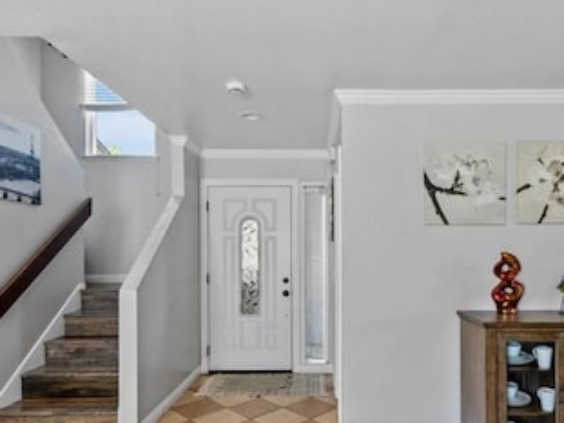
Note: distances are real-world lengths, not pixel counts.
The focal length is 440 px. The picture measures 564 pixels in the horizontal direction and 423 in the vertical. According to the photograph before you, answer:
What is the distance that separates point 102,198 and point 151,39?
3264 millimetres

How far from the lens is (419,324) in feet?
9.04

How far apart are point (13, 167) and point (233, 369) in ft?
8.57

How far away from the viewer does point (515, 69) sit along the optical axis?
248cm

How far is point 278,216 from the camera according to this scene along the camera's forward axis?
4512 millimetres

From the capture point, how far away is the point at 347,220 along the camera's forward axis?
2.85 metres

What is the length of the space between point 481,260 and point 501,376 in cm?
80

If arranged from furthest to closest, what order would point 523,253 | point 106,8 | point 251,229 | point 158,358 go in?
point 251,229, point 158,358, point 523,253, point 106,8

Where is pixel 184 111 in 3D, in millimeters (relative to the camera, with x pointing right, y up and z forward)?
(-695, 712, 3398)

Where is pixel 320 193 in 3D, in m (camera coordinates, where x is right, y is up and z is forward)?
(0.42, 0.16, 4.52)

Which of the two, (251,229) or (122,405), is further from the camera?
(251,229)

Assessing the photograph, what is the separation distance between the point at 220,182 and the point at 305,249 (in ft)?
3.62

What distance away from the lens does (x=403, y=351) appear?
2.75m

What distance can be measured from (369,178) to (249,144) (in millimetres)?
1708

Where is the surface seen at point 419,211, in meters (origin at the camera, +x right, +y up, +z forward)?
(0.93, -0.01, 2.82)

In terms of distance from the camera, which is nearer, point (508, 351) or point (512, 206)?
point (508, 351)

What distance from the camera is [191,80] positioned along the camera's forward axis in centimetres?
279

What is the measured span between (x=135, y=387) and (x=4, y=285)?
1.15m

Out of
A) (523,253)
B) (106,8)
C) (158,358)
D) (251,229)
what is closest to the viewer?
(106,8)

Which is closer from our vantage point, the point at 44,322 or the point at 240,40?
the point at 240,40

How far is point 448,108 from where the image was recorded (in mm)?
2861

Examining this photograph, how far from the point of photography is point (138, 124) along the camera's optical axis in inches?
210

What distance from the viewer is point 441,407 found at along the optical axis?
2691mm
